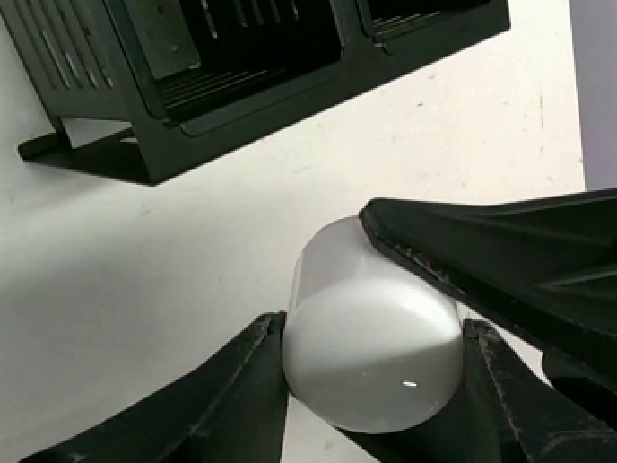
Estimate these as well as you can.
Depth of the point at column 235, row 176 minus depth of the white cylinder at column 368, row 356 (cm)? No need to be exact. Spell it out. Twenty-six centimetres
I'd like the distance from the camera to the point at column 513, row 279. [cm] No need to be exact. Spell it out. Thirteen centimetres
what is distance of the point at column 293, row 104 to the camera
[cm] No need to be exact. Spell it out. Twenty-five centimetres
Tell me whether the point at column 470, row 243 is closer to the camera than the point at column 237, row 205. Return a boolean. True
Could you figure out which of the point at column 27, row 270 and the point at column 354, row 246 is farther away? The point at column 27, row 270
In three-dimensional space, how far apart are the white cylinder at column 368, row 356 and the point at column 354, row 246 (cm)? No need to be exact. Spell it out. Two centimetres
